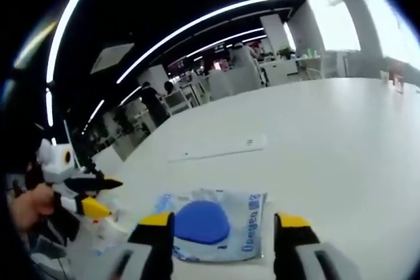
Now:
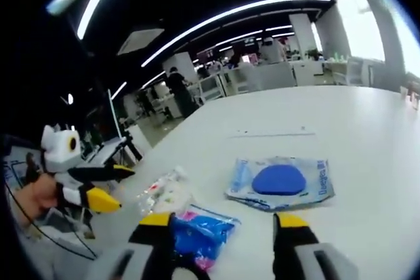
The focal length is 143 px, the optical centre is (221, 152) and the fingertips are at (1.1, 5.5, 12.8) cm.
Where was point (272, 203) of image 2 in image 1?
[186, 252]
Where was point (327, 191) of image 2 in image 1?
[253, 248]
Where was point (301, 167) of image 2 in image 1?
[227, 204]
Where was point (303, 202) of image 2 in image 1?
[219, 258]
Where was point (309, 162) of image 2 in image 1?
[239, 197]
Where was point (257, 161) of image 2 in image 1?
[180, 196]
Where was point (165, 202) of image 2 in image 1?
[100, 238]
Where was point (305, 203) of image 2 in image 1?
[221, 259]
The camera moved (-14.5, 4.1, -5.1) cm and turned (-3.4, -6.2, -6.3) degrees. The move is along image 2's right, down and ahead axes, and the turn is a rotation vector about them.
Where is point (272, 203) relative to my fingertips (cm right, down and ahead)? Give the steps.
Same point in image 1: (186, 252)
Lens distortion: too large to triangulate
Estimated depth ≈ 23.9 cm
Right of the camera ≈ 9.5 cm
Down from the camera ≈ 9.5 cm
Offset = (right, down, depth) - fingertips = (9.5, 9.5, 23.9) - (1.1, 5.5, 12.8) = (8.4, 4.0, 11.1) cm
Would closing now pinch that exact spot? no
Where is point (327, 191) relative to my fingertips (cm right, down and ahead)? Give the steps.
Same point in image 1: (253, 248)
Lens distortion: too large to triangulate
Estimated depth ≈ 19.2 cm
Right of the camera ≈ 18.6 cm
Down from the camera ≈ 6.9 cm
Offset = (right, down, depth) - fingertips = (18.6, 6.9, 19.2) - (1.1, 5.5, 12.8) = (17.5, 1.4, 6.4) cm
Would closing now pinch that exact spot? no
